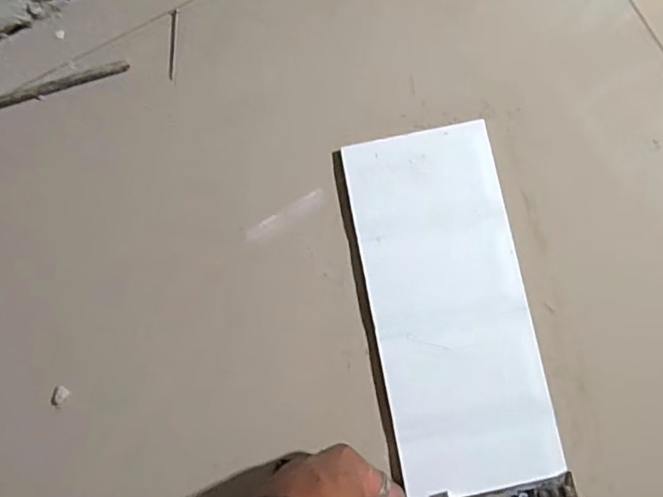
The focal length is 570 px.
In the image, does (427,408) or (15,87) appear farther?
(15,87)

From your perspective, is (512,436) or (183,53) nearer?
(512,436)

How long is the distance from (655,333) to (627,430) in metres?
0.06

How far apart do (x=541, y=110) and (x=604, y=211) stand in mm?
80

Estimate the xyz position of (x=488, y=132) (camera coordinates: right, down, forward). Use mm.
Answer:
(106, -78, 369)

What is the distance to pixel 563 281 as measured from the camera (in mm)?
365

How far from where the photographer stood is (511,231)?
0.36 meters

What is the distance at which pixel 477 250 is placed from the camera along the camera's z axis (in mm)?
365

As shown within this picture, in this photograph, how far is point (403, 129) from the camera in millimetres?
379

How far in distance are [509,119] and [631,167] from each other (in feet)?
0.29

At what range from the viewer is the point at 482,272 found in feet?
1.20

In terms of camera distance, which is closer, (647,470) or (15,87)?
(647,470)

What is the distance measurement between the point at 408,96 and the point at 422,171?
55 millimetres

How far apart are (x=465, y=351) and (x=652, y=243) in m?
0.14

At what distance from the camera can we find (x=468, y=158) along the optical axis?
1.197 feet

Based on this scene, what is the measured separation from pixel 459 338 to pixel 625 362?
11.1cm

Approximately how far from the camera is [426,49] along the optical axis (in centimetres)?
38.1

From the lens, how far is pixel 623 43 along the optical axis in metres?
0.36

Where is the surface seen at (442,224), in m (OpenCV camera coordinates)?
(0.074, -0.016, 0.367)

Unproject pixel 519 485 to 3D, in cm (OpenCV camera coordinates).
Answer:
(11.6, 14.3, 35.3)

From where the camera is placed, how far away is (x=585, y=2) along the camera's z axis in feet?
1.21
